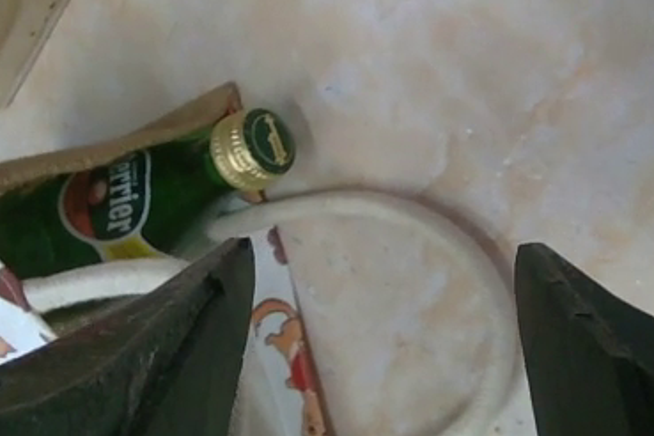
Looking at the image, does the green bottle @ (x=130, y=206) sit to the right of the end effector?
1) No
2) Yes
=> 1
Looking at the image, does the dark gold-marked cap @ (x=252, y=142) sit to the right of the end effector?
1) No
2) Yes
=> 1
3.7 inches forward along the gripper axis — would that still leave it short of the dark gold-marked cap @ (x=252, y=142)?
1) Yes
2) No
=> 2
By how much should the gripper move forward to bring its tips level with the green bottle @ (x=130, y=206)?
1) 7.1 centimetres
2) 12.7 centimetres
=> 1
